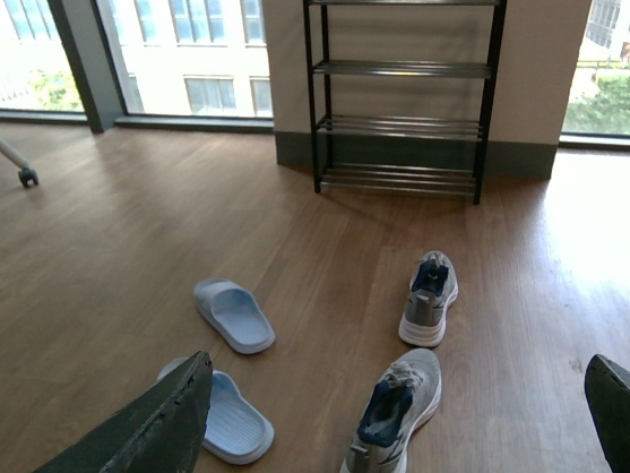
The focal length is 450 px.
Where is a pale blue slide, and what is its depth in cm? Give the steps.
Position in the image: (230, 308)
Edge pixels: (217, 330), (253, 297)
Apparent size = sqrt((253 - 217)^2 + (330 - 297)^2) = 49 px
Real size ≈ 9.2 cm
Depth = focal length * real size / apparent size = 450 * 9.2 / 49 = 84.5 cm
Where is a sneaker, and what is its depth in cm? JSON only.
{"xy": [405, 396], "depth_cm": 56.7}
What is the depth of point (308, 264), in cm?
105.6
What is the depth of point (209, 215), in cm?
126.6
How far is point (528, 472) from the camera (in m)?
0.62
